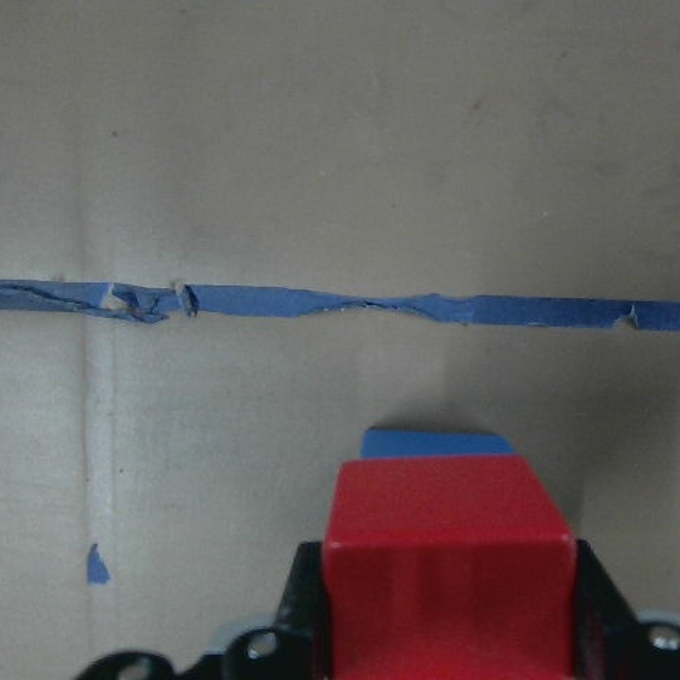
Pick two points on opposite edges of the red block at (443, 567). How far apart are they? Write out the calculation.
True span ≈ 4.9 cm
Edges: (324, 567), (574, 567)
Apparent span = 574 - 324 = 250 px
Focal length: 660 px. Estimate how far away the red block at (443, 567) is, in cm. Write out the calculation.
Depth = focal length × true span / apparent span = 660 × 4.9 / 250 = 12.9 cm
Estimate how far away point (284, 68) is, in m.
0.211
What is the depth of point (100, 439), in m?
0.228
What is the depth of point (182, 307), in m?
0.221
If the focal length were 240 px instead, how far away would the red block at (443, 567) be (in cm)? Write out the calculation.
Depth = focal length × true span / apparent span = 240 × 4.9 / 250 = 4.7 cm
